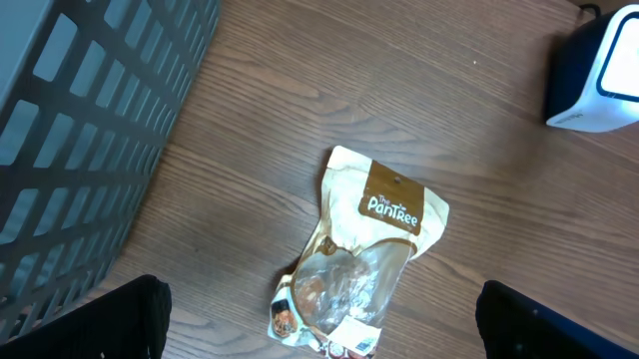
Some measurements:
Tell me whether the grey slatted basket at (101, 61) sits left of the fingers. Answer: yes
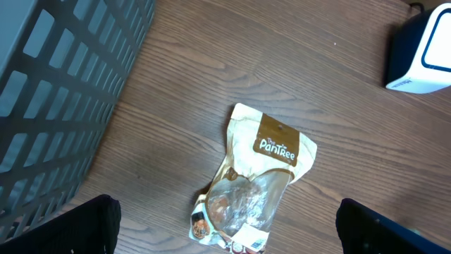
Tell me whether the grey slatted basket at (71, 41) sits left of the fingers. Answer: yes
